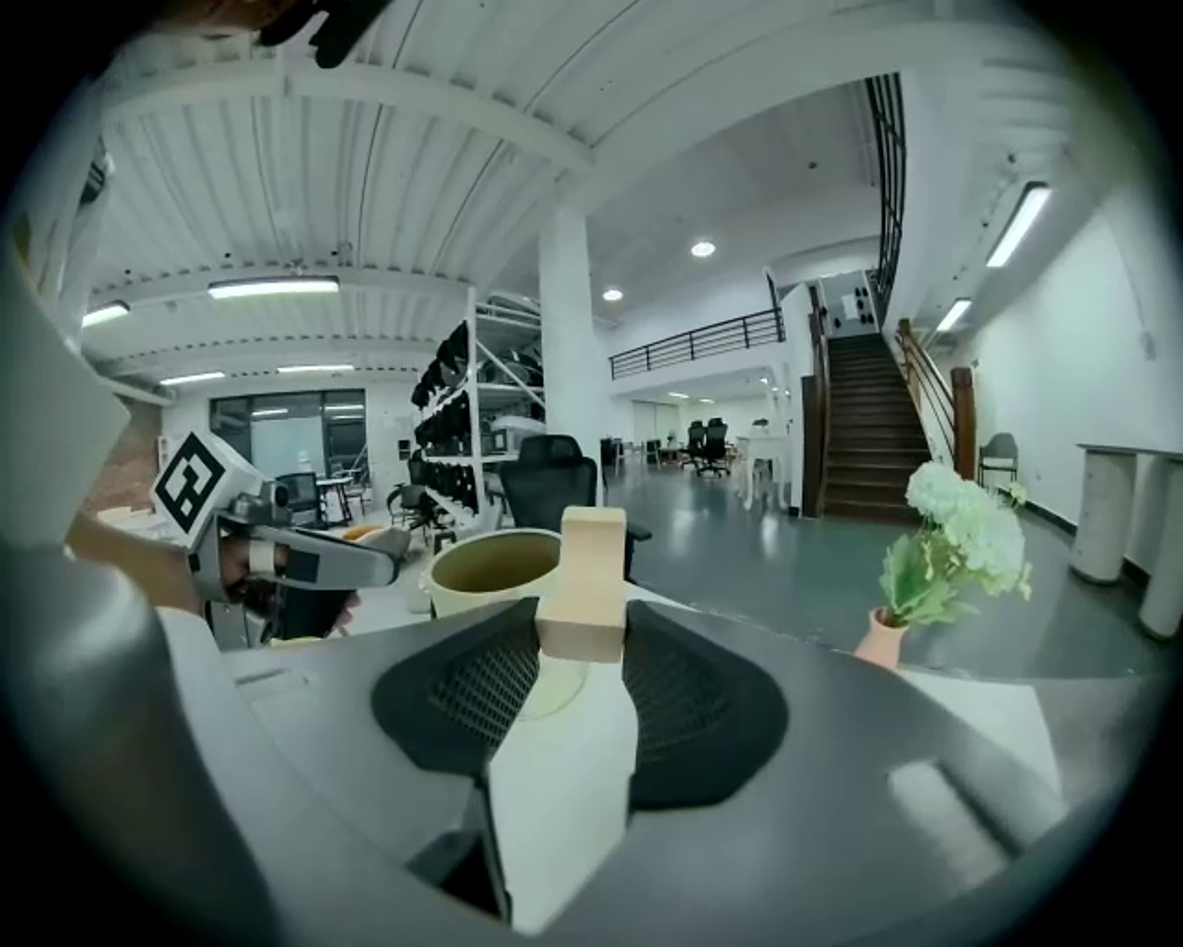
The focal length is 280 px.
Comparing the wooden toy block and the railed gallery, the more distant object is the railed gallery.
